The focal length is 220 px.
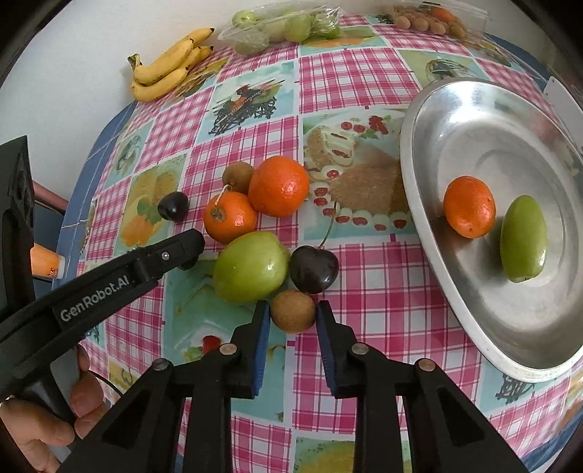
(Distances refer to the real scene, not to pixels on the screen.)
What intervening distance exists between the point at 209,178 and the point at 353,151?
12.9cm

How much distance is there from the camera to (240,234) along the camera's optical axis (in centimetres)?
14.2

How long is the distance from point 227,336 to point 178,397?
0.089 meters

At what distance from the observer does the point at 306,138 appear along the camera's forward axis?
16.8cm

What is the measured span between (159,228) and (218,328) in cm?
12.4

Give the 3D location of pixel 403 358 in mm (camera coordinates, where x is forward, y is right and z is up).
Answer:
(107, 66, -63)

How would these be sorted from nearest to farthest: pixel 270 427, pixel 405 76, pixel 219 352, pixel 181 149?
pixel 219 352 → pixel 270 427 → pixel 405 76 → pixel 181 149

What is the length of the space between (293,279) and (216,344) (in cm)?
7.8

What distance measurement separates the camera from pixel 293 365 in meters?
0.126

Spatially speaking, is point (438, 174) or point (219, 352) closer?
point (219, 352)

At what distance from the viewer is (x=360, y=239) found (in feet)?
0.442

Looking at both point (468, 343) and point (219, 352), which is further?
point (468, 343)

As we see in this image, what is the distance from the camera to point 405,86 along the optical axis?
0.501 feet

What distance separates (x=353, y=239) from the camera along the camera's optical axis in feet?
0.446

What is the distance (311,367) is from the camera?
0.122 metres

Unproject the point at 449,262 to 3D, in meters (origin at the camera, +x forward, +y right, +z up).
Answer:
(0.101, 0.088, -0.007)

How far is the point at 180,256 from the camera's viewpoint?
0.127m

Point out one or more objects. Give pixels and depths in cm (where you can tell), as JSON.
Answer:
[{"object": "stemmed dark cherry", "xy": [314, 269], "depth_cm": 11.9}, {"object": "small brown kiwi", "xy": [293, 310], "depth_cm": 11.2}, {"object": "metal plate", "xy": [418, 189], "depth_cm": 9.9}, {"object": "green fruit", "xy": [524, 238]}, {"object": "green apple", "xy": [251, 267], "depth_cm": 11.7}]
